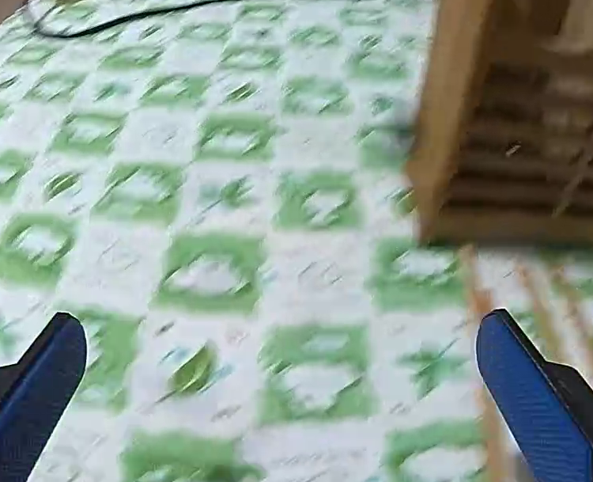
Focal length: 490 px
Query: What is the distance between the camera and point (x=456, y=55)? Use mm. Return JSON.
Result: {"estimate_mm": 182}
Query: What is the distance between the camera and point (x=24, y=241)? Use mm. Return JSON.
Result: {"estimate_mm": 215}
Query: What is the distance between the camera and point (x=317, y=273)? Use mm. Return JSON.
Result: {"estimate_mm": 219}
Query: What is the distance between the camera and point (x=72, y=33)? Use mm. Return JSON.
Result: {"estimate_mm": 366}
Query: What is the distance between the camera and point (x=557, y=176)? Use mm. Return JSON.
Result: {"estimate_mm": 203}
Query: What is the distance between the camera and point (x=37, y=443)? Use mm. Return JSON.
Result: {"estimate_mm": 83}
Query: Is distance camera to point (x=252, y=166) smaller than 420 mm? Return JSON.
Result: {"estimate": true}
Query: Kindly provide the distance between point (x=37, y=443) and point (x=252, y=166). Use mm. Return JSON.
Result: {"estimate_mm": 199}
